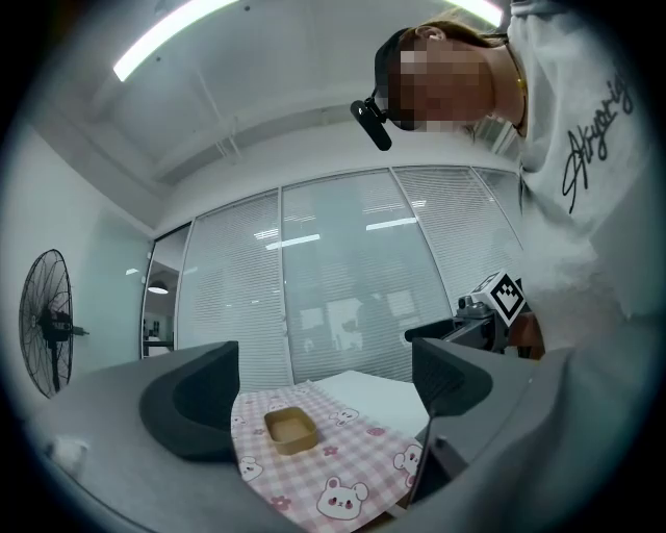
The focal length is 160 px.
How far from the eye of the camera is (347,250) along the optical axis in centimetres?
111.5

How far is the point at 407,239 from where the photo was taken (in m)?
1.10

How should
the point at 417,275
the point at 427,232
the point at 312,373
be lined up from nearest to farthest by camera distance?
the point at 312,373 → the point at 417,275 → the point at 427,232

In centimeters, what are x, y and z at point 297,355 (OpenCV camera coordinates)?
(-23.0, 56.2, 89.8)

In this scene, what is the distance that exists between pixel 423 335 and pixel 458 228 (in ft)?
4.25

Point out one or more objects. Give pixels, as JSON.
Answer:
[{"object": "container", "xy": [290, 429]}]

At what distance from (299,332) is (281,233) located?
2.521 feet

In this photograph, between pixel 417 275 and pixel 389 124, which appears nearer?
pixel 417 275

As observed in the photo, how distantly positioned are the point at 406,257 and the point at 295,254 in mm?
809

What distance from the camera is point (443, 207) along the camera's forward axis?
1.18 m

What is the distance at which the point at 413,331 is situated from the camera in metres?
0.28

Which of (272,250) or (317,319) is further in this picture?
(272,250)

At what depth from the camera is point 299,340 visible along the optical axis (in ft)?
3.05

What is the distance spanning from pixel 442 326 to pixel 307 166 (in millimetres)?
1776

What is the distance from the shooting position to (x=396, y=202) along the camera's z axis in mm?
1228

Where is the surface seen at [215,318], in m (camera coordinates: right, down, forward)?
(-0.923, 0.406, 1.031)

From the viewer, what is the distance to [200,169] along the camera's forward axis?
183.4 cm

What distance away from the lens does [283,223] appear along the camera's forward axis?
1259 mm
